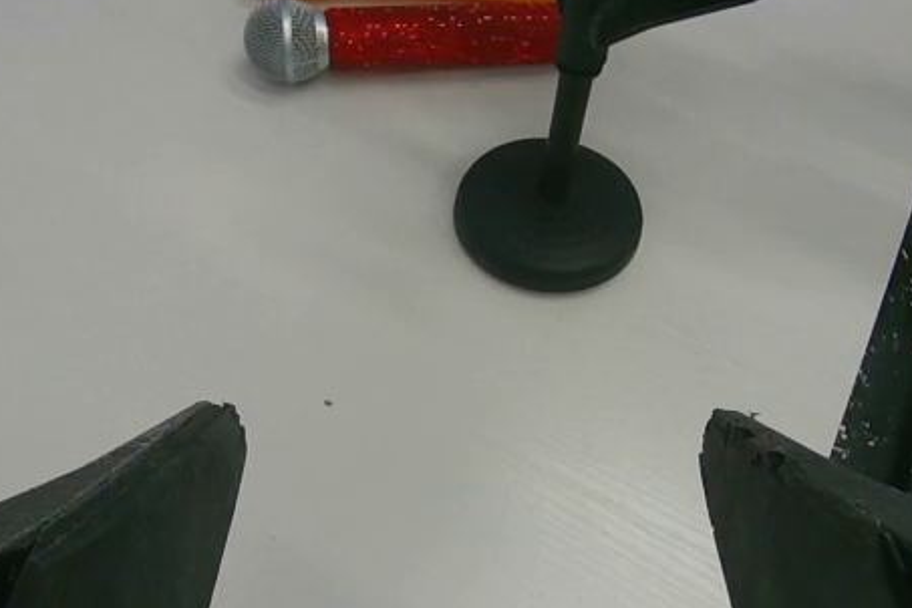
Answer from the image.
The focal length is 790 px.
Which side of the image centre is crowded by the red glitter microphone, right or left?

Left

Does the left side of the frame lie nearer to the red glitter microphone than the right side does?

Yes

